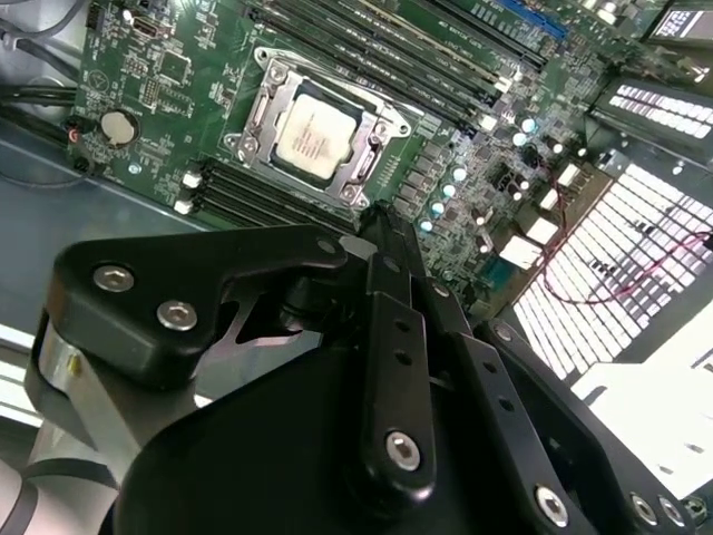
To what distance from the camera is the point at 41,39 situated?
10.64 inches

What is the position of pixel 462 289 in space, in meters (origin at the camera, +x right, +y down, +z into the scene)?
(0.082, 0.019, 0.336)

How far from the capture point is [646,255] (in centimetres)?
20.7

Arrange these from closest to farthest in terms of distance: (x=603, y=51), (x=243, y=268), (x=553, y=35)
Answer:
(x=243, y=268)
(x=603, y=51)
(x=553, y=35)

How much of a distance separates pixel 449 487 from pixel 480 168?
0.249m

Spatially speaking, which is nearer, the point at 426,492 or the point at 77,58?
the point at 426,492

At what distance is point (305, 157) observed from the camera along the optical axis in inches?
11.00

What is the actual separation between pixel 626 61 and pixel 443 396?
22.0cm

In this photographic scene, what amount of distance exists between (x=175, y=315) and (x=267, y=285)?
3.0 cm

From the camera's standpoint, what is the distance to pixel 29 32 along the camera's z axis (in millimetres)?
267

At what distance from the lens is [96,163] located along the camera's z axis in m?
0.293

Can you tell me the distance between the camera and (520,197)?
297 mm

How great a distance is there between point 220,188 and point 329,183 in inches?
2.92

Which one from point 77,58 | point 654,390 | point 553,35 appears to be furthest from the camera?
point 77,58

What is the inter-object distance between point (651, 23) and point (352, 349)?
0.906 ft

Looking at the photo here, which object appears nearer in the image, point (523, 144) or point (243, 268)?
point (243, 268)

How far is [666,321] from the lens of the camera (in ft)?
0.577

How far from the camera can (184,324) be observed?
0.240ft

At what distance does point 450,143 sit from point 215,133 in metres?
0.150

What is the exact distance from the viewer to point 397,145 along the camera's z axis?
28.3cm

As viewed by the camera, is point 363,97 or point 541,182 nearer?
point 363,97

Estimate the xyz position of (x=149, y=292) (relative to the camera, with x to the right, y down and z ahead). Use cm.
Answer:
(-3.5, 0.5, 7.6)

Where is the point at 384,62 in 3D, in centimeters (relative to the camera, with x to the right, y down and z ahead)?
(1.7, -11.7, 25.7)
